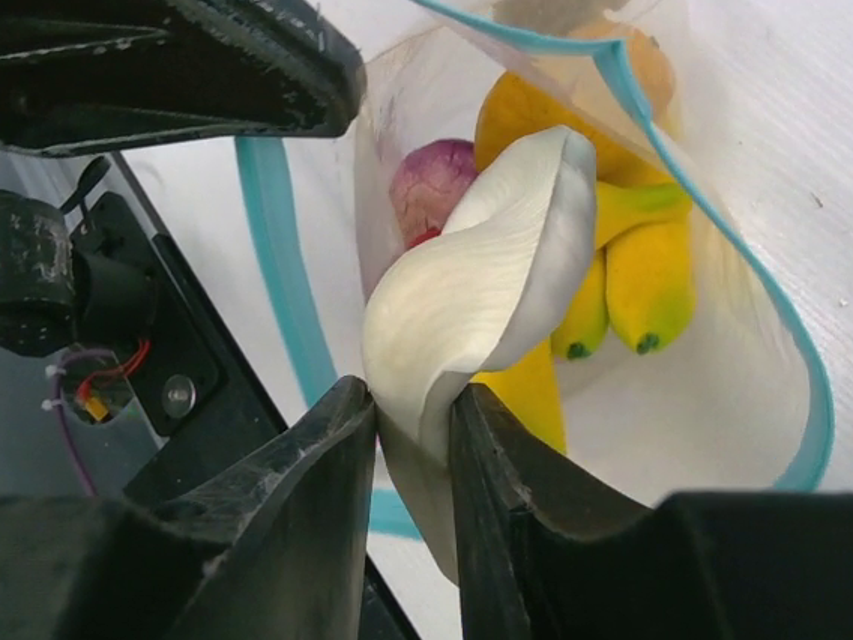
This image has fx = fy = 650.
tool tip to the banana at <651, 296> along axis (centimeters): 9.0
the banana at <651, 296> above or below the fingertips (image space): above
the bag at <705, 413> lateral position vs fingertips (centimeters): right 13.9
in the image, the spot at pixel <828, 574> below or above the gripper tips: below
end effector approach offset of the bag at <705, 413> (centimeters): 8.2
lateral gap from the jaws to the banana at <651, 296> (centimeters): right 9.3
